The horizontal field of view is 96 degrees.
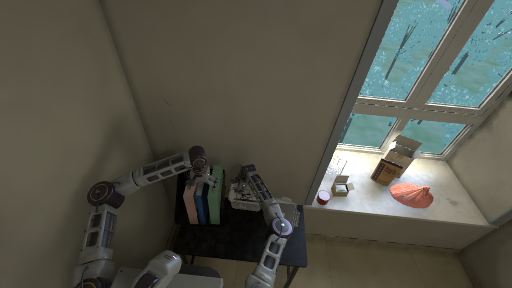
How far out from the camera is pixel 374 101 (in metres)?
1.896

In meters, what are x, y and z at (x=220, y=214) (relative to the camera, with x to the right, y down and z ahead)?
(-0.218, 0.434, 1.436)

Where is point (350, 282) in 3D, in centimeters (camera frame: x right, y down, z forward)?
(79.3, 116.2, 195.9)

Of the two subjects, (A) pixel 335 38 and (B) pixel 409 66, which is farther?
(B) pixel 409 66

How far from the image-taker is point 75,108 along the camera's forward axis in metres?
0.888

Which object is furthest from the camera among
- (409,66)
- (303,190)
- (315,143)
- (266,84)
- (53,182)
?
(409,66)

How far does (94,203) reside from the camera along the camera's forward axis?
905 mm

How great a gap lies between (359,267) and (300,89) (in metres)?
1.764

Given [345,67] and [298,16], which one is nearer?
[298,16]

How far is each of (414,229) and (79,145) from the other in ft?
7.897

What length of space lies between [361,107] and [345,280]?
4.784ft

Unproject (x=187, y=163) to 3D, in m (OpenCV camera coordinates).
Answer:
(-0.292, 0.083, 0.994)

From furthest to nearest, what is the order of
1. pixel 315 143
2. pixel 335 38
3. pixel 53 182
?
pixel 315 143
pixel 335 38
pixel 53 182

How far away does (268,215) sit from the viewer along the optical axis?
110.0 centimetres

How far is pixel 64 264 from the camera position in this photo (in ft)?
2.990

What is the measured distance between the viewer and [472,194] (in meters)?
1.970

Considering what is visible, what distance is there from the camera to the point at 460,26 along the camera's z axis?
148.1cm

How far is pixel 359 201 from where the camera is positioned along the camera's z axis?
1.881 metres

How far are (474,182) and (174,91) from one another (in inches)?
96.71

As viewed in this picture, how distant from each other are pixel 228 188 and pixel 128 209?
683mm

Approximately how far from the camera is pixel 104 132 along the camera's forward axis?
1.067 metres

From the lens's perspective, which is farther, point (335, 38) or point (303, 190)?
point (303, 190)

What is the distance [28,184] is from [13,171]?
0.068 meters
